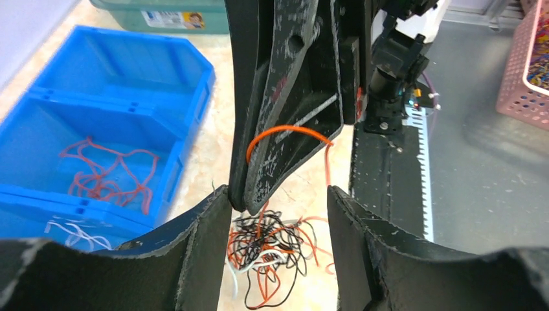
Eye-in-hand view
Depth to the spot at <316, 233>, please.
43.5 cm.

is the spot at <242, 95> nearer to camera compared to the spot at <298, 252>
Yep.

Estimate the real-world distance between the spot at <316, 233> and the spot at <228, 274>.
14.5 cm.

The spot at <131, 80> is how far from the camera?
56.8 cm.

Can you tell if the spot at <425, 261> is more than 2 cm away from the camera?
Yep.

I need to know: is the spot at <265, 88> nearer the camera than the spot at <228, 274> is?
Yep.

